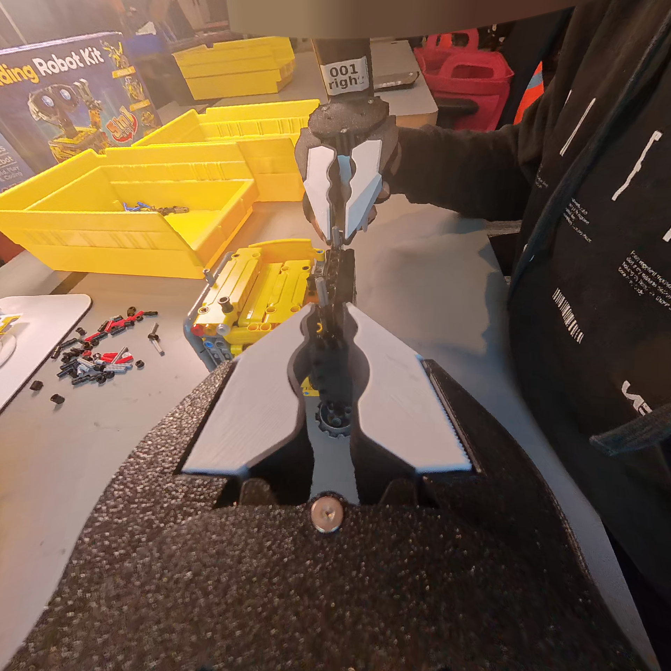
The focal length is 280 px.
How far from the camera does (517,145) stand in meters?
0.344

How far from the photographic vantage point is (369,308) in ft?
1.061

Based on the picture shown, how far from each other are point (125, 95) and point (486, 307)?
72.0cm

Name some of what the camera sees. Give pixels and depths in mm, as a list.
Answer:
- black beam [335, 268]: 176 mm
- tabletop [417, 253]: 379 mm
- yellow model [261, 283]: 205 mm

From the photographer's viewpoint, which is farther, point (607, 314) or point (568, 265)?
point (568, 265)

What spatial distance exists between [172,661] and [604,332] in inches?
9.84

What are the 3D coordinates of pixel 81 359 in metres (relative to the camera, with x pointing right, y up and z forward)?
(-0.276, -0.026, 0.306)

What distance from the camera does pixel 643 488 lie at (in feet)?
0.541

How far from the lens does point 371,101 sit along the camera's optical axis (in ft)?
0.852

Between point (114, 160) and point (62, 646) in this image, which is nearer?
point (62, 646)

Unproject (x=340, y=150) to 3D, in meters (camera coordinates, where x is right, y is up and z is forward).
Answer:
(0.004, 0.174, 0.265)

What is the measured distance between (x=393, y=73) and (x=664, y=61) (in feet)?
2.816

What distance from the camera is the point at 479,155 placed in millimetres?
345

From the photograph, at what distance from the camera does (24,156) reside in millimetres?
440

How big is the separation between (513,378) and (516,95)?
3.202 ft

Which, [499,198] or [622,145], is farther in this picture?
[499,198]

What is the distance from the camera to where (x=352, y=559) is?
47 mm

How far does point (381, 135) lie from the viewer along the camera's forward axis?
0.244m
